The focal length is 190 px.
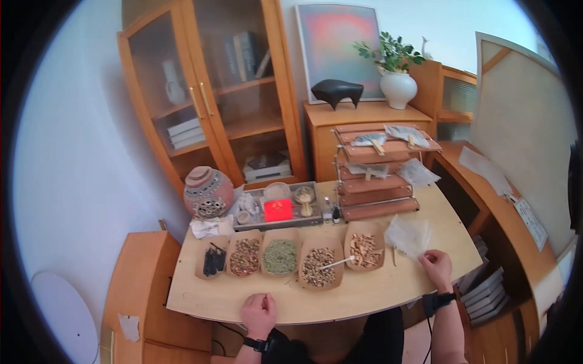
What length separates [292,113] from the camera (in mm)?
757

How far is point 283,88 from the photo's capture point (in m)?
0.681

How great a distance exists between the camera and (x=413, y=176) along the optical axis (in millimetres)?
497

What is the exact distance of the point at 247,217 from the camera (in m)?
0.638

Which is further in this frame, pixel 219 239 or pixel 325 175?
pixel 325 175

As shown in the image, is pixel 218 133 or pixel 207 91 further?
pixel 218 133

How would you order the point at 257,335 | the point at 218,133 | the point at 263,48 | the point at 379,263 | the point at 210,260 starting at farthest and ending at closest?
the point at 218,133
the point at 263,48
the point at 210,260
the point at 379,263
the point at 257,335

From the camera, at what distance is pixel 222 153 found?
828mm

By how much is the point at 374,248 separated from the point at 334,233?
0.456 ft

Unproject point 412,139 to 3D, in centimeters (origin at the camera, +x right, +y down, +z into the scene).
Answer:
(30.8, -12.9, 42.4)

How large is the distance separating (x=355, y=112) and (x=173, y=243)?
1148 mm

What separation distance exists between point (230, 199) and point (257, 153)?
0.484 m

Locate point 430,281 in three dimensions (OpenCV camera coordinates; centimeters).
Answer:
(37.3, 26.3, 37.8)

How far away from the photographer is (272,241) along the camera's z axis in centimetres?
57.9

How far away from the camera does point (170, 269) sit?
683mm

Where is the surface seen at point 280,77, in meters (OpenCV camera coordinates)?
(-0.072, -0.436, 0.645)

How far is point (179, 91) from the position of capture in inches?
27.88

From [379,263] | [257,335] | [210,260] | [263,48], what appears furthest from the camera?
[263,48]

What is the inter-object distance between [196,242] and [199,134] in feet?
1.647

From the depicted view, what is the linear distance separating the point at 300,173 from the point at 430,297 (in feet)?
2.617

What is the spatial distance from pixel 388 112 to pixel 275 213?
743 mm

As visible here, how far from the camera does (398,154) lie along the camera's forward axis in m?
0.596

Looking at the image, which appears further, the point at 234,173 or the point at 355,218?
the point at 234,173
